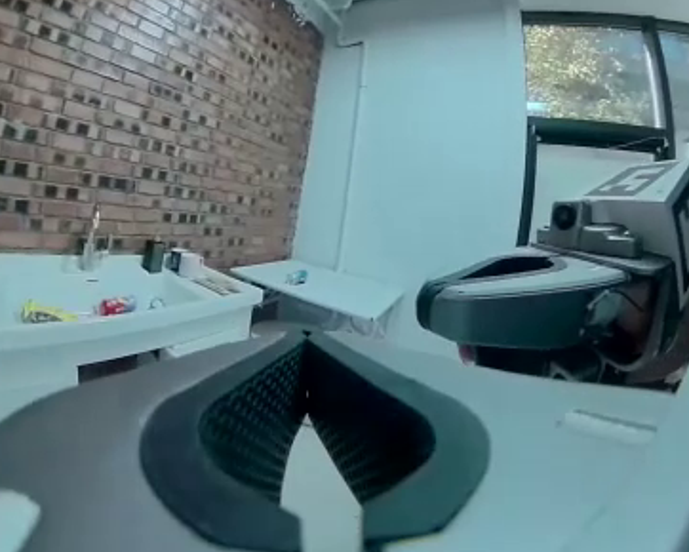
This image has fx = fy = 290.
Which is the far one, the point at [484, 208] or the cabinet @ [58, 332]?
The point at [484, 208].
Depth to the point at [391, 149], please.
About 161.6 cm.
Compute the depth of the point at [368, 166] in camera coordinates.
About 169.6 cm.
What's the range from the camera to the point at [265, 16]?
About 116.9 cm.
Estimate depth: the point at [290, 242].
About 200.3 cm.
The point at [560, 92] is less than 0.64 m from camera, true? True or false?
False.
